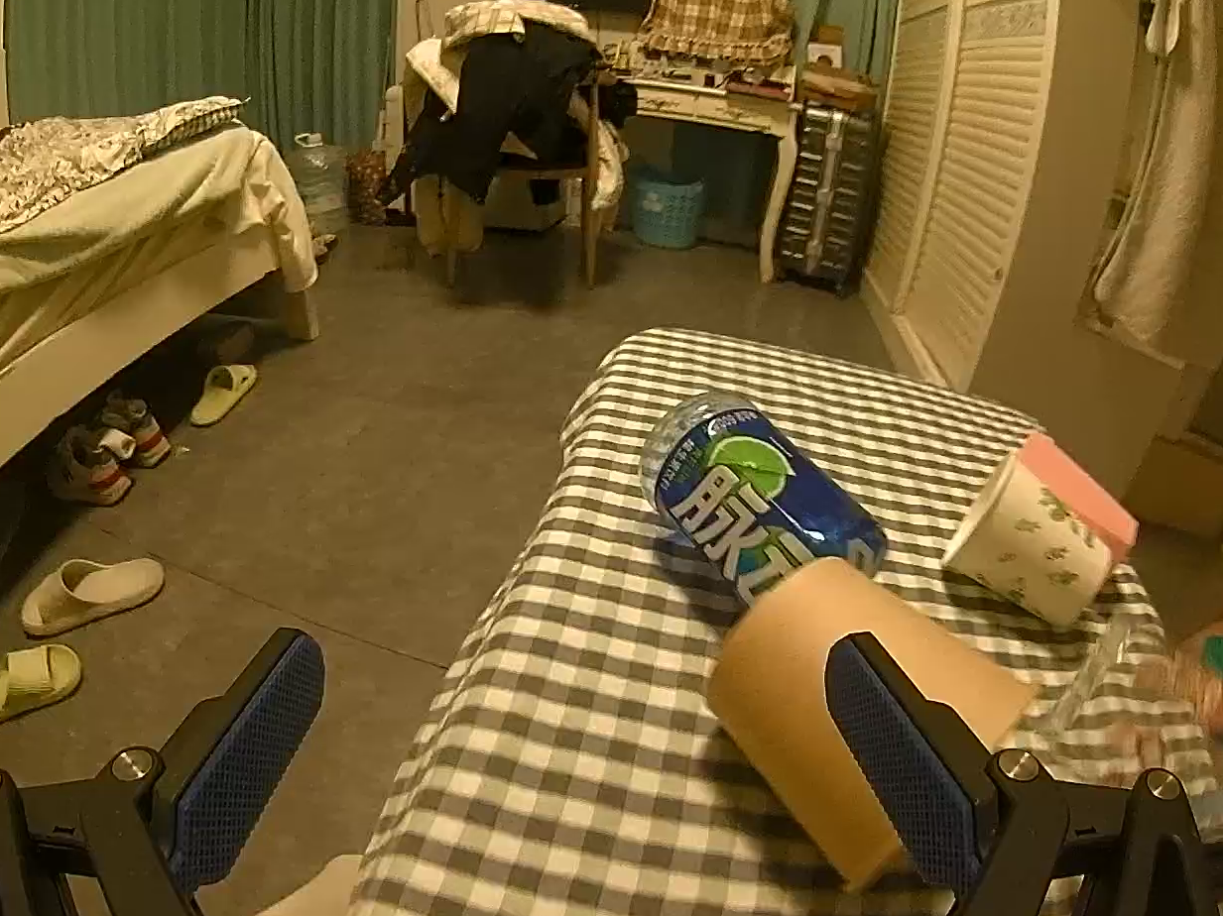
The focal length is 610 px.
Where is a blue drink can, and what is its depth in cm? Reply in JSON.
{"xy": [731, 483], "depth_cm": 24.2}
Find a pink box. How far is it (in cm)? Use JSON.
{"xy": [1050, 465], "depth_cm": 27.1}
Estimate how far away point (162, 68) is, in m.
1.98
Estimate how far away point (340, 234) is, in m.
2.42
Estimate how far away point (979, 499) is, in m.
0.29
